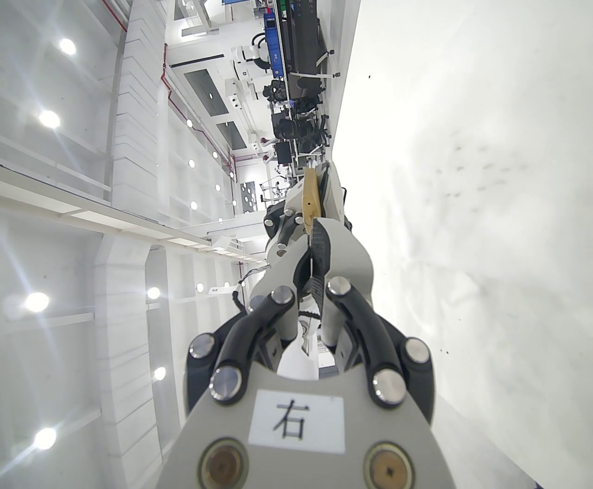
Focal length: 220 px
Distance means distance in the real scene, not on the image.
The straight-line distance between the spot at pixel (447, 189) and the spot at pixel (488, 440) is 0.3 meters.
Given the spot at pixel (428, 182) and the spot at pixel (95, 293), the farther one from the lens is the spot at pixel (95, 293).
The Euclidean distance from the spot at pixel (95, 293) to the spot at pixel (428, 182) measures 3.8 meters.
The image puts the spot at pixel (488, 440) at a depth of 0.2 meters.
